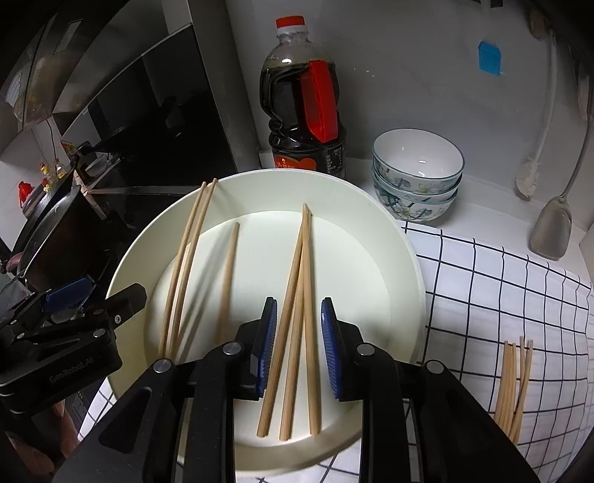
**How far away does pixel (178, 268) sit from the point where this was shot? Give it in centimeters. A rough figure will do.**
It's 21 cm away.

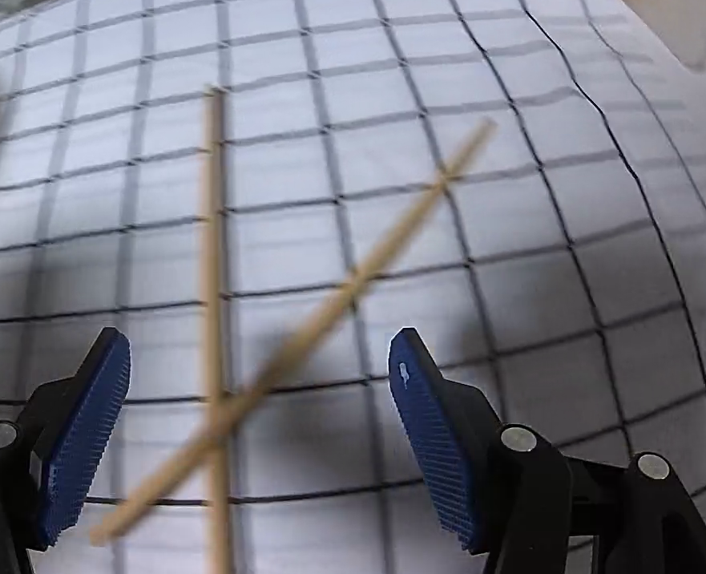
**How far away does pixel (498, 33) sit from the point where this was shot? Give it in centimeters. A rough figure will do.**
It's 25 cm away.

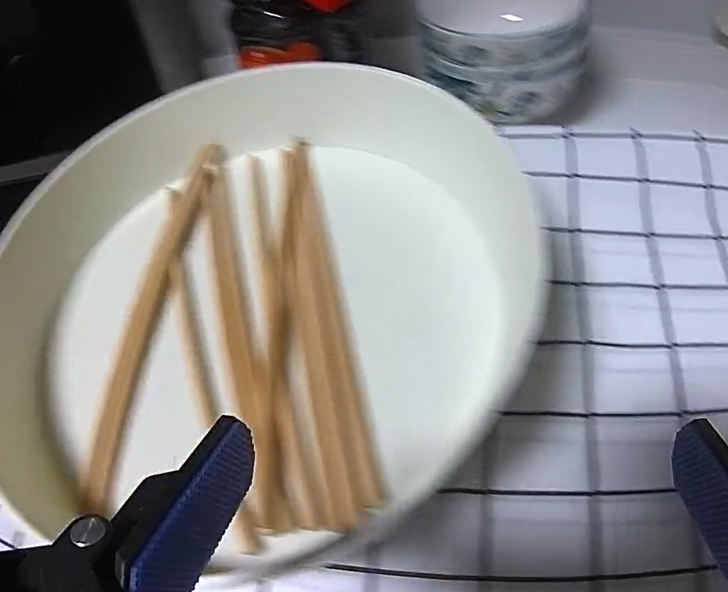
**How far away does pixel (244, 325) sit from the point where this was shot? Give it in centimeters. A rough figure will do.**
It's 26 cm away.

